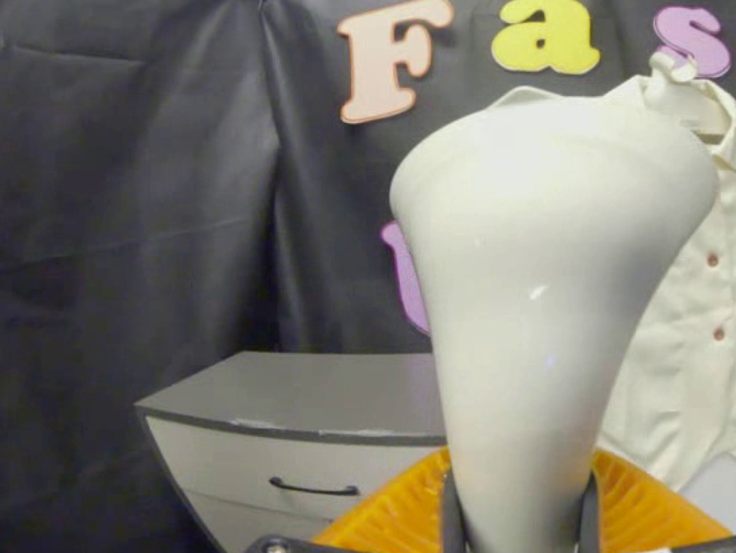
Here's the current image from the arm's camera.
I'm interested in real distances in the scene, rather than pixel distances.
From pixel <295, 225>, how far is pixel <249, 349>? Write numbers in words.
Twenty-nine centimetres.
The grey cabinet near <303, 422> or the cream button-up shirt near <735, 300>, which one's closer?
The cream button-up shirt.
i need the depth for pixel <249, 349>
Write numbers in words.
Eighty-four centimetres.
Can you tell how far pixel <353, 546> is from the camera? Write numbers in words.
Eight centimetres.
